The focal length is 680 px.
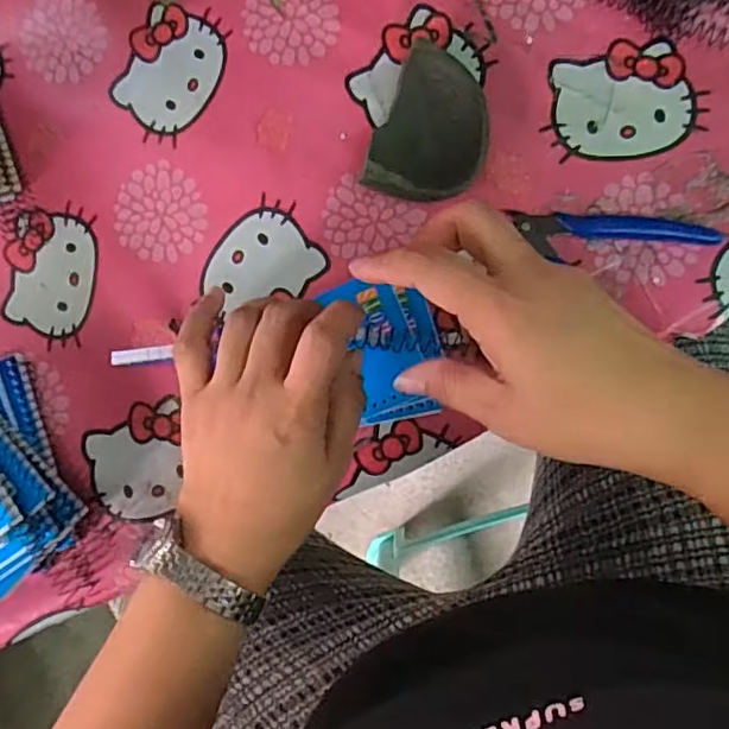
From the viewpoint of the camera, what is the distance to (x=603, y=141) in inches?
16.14

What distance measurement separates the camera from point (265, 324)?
0.322 meters

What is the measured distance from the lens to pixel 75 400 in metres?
0.454

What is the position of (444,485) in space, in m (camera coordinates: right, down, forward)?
(0.131, 0.197, 1.111)

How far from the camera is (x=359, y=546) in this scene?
3.672 ft

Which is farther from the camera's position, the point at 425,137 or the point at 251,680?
the point at 251,680

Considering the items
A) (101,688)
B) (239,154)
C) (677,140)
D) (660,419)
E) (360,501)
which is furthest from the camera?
(360,501)

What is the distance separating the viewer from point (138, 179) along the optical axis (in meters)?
0.457

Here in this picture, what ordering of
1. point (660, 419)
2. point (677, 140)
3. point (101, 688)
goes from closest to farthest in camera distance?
point (660, 419) < point (101, 688) < point (677, 140)

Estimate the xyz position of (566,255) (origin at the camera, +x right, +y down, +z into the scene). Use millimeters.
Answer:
(122, -65, 409)

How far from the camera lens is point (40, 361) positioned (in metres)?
0.457

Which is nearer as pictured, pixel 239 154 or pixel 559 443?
pixel 559 443

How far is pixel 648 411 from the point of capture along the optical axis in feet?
0.842

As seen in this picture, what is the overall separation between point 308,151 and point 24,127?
0.204m

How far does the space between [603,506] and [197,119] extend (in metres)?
0.370

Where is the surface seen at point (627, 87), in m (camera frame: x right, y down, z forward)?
(0.158, -0.167, 0.409)

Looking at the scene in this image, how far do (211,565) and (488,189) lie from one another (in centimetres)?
27.0

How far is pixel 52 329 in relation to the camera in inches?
18.10

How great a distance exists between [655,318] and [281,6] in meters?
0.311

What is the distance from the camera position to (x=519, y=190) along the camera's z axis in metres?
0.415

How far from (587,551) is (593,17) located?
1.090 feet

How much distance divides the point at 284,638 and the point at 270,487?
21.2 cm

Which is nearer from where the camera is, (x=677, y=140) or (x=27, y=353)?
(x=677, y=140)
